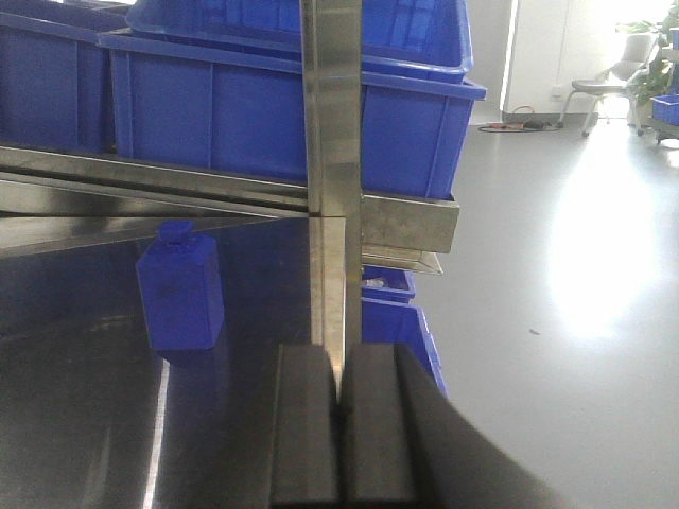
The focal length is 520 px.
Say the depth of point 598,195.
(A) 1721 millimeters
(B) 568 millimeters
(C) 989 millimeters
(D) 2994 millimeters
(D) 2994 millimeters
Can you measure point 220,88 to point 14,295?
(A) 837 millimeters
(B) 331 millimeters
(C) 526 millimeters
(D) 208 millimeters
(B) 331 millimeters
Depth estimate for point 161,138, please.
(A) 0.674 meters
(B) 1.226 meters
(A) 0.674 meters
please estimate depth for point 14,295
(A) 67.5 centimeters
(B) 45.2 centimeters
(B) 45.2 centimeters
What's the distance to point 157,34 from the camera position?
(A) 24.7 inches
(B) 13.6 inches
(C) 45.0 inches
(A) 24.7 inches
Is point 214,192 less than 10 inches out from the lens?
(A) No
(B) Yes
(A) No
